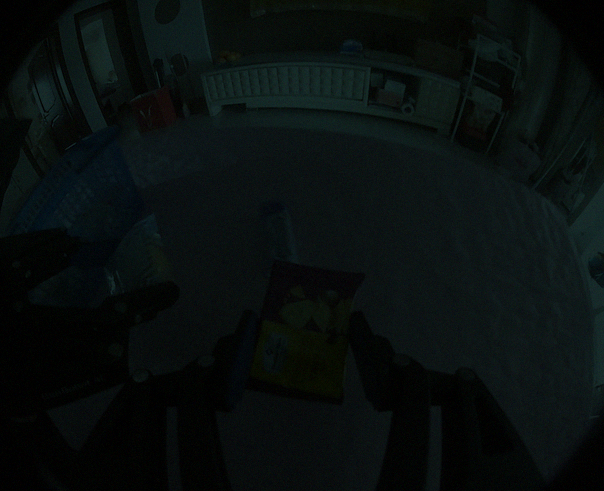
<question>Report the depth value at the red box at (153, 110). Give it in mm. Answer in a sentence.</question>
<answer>The camera is 1287 mm from the red box at (153, 110).</answer>
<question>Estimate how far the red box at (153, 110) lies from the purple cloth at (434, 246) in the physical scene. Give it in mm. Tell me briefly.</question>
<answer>Around 2084 mm.</answer>
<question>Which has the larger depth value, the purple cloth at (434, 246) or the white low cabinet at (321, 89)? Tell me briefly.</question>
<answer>The white low cabinet, by depth.</answer>
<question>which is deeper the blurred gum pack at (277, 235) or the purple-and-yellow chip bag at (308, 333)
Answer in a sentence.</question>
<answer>The blurred gum pack is deeper.</answer>
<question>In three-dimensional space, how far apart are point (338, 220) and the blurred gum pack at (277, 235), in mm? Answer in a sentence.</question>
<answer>My estimate is 68 mm.</answer>
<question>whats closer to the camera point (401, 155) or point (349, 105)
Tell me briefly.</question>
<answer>Point (401, 155), I think.</answer>
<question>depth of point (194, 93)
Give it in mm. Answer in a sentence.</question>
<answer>That's 1502 mm.</answer>
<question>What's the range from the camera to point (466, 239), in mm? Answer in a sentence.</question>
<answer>I'd estimate 217 mm.</answer>
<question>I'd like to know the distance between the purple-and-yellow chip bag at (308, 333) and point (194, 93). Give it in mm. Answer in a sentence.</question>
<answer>That's roughly 2247 mm.</answer>
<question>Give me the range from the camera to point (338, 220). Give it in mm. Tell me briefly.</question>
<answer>Roughly 236 mm.</answer>
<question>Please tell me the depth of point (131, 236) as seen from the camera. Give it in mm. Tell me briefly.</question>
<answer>Roughly 135 mm.</answer>
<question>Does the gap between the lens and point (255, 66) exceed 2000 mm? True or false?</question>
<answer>False.</answer>
